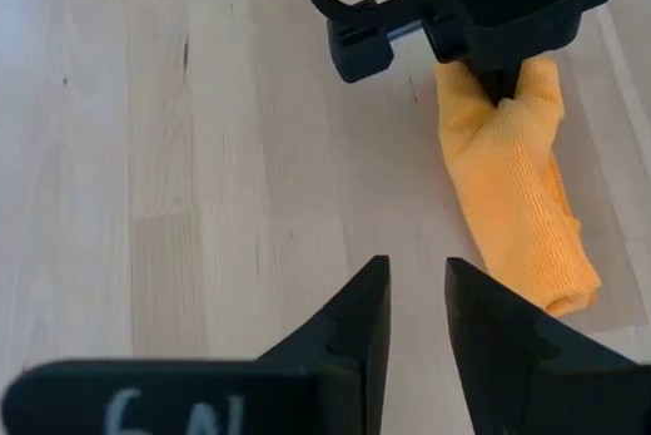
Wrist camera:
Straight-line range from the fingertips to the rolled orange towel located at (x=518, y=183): 16 cm.
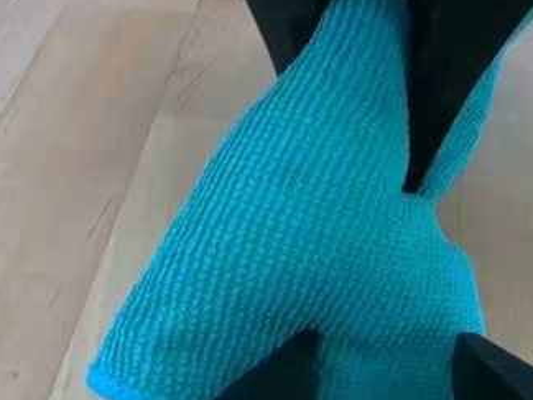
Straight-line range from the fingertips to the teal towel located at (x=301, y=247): 3 cm.
